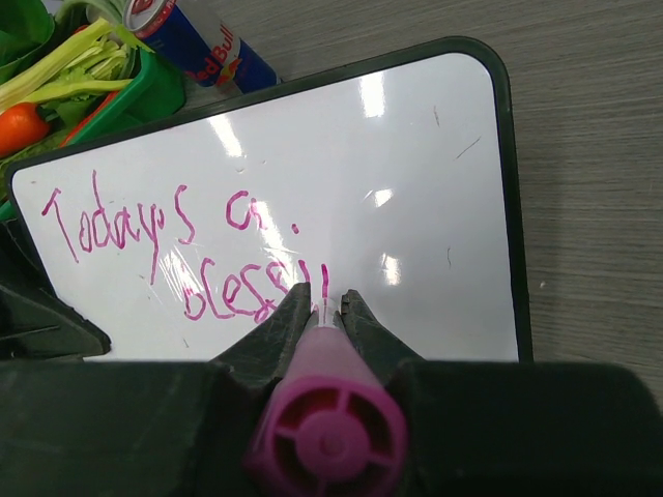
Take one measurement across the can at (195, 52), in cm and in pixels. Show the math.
True span: about 4.8 cm
Endpoints: (182, 70), (220, 19)
Span in the image = sqrt((220 - 182)^2 + (70 - 19)^2) = 64 px
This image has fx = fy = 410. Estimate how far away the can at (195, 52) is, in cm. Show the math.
Depth = focal length * true span / span in the image = 410 * 4.8 / 64 = 30.8 cm
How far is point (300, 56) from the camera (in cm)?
38.2
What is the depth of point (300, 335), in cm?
9.8
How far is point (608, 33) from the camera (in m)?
0.247
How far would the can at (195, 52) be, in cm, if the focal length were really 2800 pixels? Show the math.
Depth = focal length * true span / span in the image = 2800 * 4.8 / 64 = 210.0 cm
